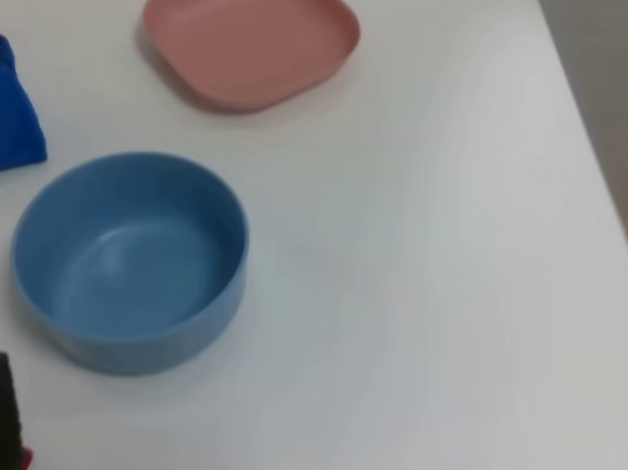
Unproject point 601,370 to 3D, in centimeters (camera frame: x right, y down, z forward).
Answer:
(15.0, 7.1, 40.2)

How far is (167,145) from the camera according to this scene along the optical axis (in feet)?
1.569

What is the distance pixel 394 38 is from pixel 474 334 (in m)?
0.250

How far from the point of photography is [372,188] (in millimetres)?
467

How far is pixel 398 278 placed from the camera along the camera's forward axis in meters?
0.427

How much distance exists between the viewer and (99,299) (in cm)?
40.2

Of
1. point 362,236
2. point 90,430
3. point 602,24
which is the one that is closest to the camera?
point 90,430

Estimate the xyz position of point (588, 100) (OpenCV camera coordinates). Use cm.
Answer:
(35.2, -17.2, 97.6)

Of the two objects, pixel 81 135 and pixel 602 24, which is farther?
pixel 602 24

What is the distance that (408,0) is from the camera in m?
0.589

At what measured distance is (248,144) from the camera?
1.583 feet

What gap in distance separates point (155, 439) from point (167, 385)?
2.7 centimetres

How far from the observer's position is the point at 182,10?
55.0 cm

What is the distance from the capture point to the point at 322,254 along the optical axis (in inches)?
17.04

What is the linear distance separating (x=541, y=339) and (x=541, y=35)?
26.8 centimetres

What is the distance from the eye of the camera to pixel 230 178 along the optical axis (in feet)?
1.521

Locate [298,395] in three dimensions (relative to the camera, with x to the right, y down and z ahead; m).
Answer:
(-0.008, 0.080, 0.380)

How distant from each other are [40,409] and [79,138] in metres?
0.182

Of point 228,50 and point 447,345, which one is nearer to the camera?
point 447,345

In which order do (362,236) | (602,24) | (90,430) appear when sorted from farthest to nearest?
(602,24) → (362,236) → (90,430)

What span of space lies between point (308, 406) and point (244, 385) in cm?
3.3

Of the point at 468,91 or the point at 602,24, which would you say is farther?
the point at 602,24

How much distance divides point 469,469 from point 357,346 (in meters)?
0.081
